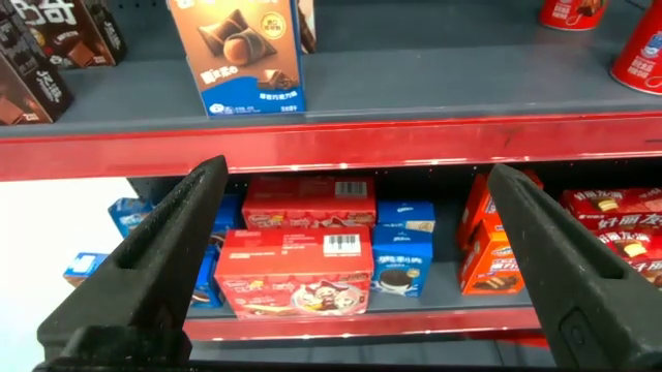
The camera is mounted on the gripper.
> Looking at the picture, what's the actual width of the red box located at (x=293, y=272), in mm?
about 157 mm
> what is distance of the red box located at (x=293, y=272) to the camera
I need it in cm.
about 53.9 cm
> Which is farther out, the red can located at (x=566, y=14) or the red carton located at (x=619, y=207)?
the red carton
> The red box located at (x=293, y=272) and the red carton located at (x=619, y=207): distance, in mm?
about 586 mm
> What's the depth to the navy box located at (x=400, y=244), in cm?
about 58.1 cm
